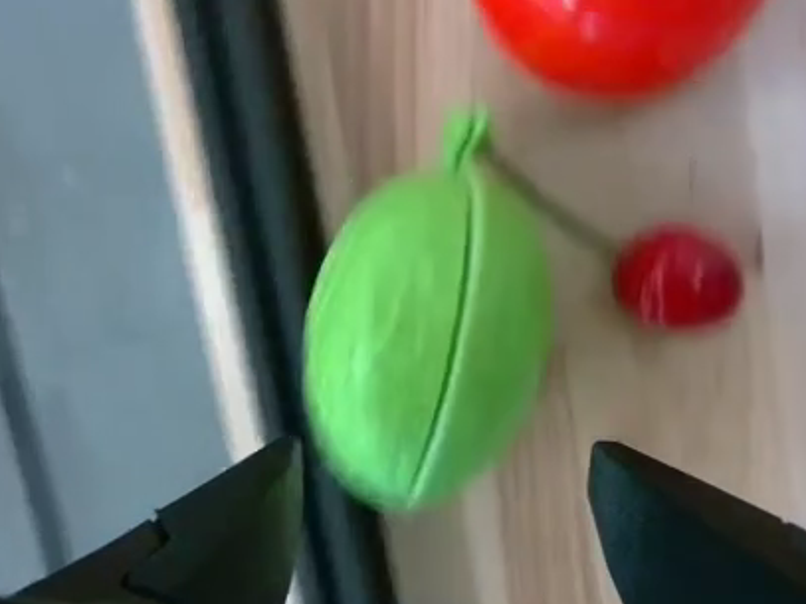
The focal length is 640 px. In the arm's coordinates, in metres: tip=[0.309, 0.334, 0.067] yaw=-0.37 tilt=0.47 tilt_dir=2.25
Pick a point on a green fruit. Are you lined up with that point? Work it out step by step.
Green fruit: at (430, 333)
Going straight down, the gripper lands at: (468, 450)
Offset right in the image ≈ -0.006 m
Offset up in the image ≈ 0.023 m
Image right, in the arm's axes = (cos(yaw), sin(yaw)) = (cos(-0.37), sin(-0.37)) = (0.932, -0.362)
Image up, in the arm's axes = (-sin(yaw), cos(yaw)) = (0.362, 0.932)
Move = offset right × image right + offset up × image up = -0.006 × (0.932, -0.362) + 0.023 × (0.362, 0.932) = (0.003, 0.024) m
Goal = tip + move = (0.309, 0.334) + (0.003, 0.024) = (0.312, 0.358) m
Distance to move = √(0.003² + 0.024²) = 0.024 m
Lined up (within 0.02 m)? 0.024 ≥ 0.02, so no
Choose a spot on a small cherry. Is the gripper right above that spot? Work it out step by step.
Small cherry: at (678, 276)
Going straight down, the gripper lands at: (468, 450)
Offset right in the image ≈ 0.035 m
Offset up in the image ≈ 0.032 m
Image right, in the arm's axes = (cos(yaw), sin(yaw)) = (cos(-0.37), sin(-0.37)) = (0.932, -0.362)
Image up, in the arm's axes = (-sin(yaw), cos(yaw)) = (0.362, 0.932)
Move = offset right × image right + offset up × image up = 0.035 × (0.932, -0.362) + 0.032 × (0.362, 0.932) = (0.044, 0.017) m
Goal = tip + move = (0.309, 0.334) + (0.044, 0.017) = (0.353, 0.351) m
Distance to move = √(0.044² + 0.017²) = 0.047 m
Lined up (within 0.02 m)? 0.047 ≥ 0.02, so no
